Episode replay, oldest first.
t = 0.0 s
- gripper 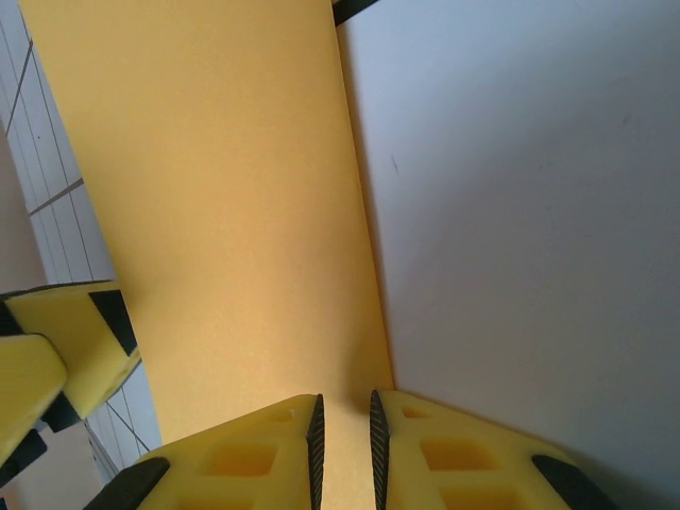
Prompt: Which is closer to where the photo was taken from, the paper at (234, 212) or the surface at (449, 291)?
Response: The surface at (449, 291)

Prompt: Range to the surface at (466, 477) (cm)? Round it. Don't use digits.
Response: Six centimetres

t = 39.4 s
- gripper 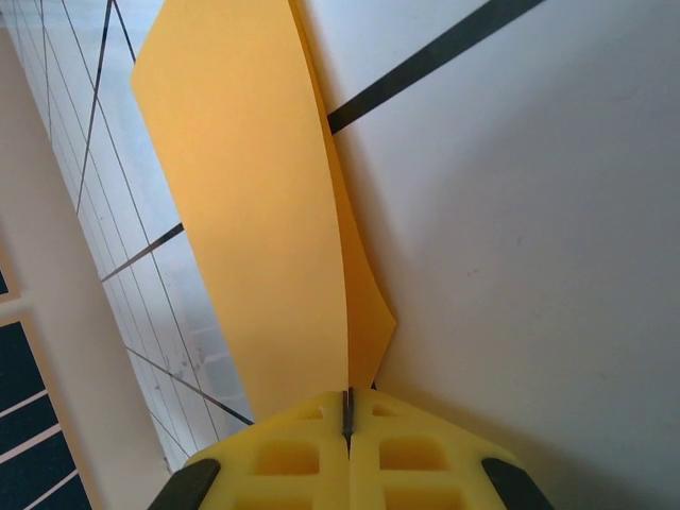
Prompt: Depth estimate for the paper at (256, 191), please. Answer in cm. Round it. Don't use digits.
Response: Twelve centimetres

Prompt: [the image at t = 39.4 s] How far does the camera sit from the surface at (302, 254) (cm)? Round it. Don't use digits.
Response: Eleven centimetres

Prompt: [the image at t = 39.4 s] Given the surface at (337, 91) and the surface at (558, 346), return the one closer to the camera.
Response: The surface at (558, 346)

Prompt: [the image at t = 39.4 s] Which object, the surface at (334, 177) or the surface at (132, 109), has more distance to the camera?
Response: The surface at (132, 109)

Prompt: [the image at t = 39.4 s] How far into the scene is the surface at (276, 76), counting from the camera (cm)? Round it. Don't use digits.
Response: Nine centimetres

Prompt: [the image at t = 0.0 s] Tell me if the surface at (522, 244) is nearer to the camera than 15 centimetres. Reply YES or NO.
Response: YES

